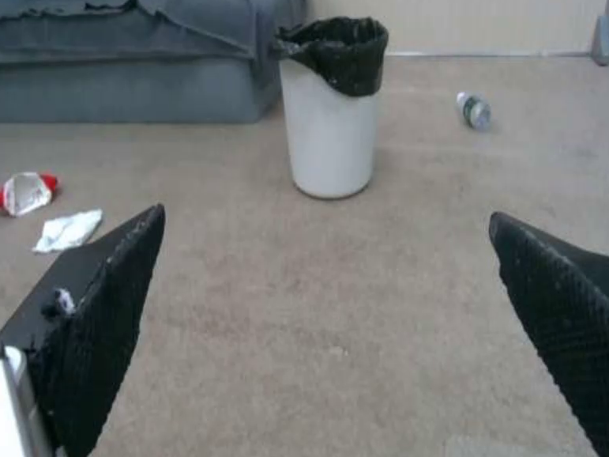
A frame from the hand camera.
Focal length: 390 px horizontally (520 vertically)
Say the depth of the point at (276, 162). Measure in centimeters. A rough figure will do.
105
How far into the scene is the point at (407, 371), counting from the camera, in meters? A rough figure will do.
0.54
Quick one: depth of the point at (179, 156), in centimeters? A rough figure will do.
112
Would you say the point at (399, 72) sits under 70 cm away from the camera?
No.
